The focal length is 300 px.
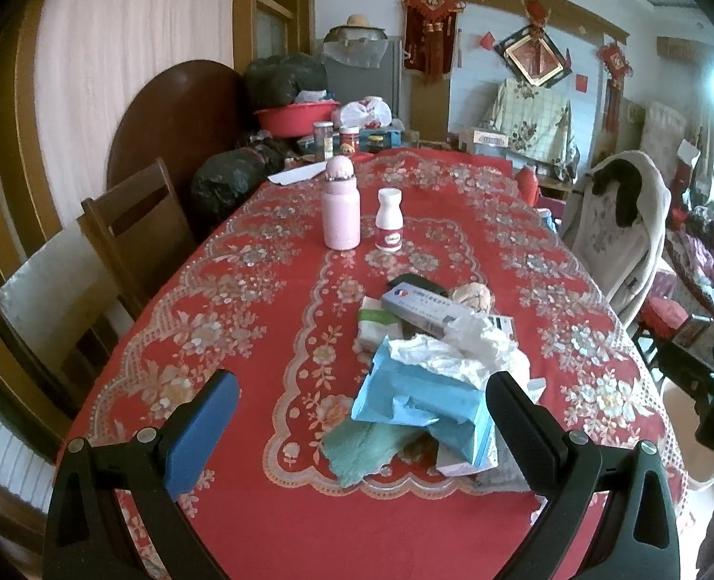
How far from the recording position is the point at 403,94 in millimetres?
2291

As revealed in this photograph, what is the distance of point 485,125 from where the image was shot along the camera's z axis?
2295 millimetres

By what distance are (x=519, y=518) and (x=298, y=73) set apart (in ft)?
5.28

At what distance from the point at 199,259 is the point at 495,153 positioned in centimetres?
96.2

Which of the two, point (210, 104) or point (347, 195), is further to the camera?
point (210, 104)

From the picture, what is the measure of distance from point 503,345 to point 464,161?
87.5 centimetres

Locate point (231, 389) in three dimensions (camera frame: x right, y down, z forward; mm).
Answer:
(-45, 36, 96)

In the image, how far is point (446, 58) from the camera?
1.97 metres

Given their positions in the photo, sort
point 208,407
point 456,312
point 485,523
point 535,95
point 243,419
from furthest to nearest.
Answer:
1. point 535,95
2. point 456,312
3. point 243,419
4. point 485,523
5. point 208,407

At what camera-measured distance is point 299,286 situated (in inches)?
16.85

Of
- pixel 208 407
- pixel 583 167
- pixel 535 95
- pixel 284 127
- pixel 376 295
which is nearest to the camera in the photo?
pixel 208 407

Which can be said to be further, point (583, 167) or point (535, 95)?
point (583, 167)

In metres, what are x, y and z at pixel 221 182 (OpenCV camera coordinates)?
(-0.451, -0.359, 0.865)

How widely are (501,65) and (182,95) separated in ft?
8.84

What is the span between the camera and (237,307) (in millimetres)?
388

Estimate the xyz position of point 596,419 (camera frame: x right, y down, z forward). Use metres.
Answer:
(0.271, 0.146, 0.225)

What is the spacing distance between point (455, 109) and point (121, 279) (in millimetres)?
2865

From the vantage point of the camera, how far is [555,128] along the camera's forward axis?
210.7 centimetres

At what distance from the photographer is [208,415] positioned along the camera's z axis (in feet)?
0.26

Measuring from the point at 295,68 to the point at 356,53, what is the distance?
0.70 metres

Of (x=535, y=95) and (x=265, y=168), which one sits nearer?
(x=265, y=168)

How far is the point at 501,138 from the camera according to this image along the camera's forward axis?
33.20 inches

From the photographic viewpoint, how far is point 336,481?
20.8 centimetres
